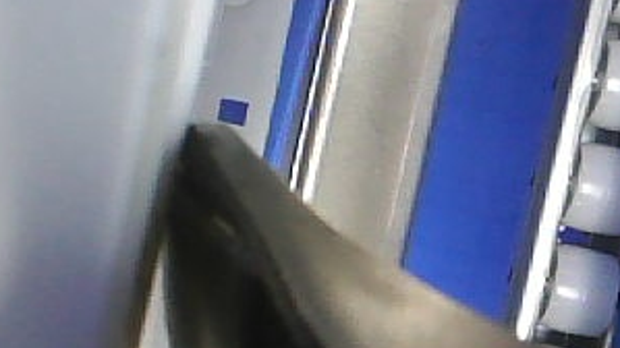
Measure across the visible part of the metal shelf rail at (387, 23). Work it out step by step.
True span ≈ 2.9 cm
Endpoints: (341, 14), (448, 37)
Span in the image = sqrt((448 - 341)^2 + (37 - 14)^2) = 109 px
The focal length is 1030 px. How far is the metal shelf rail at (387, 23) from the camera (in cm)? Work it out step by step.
Depth = focal length * true span / span in the image = 1030 * 2.9 / 109 = 27.4 cm
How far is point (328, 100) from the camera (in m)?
0.278
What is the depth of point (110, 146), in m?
0.098
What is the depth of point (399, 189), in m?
0.279
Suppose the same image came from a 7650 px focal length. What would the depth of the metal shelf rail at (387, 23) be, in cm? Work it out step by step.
Depth = focal length * true span / span in the image = 7650 * 2.9 / 109 = 203.5 cm
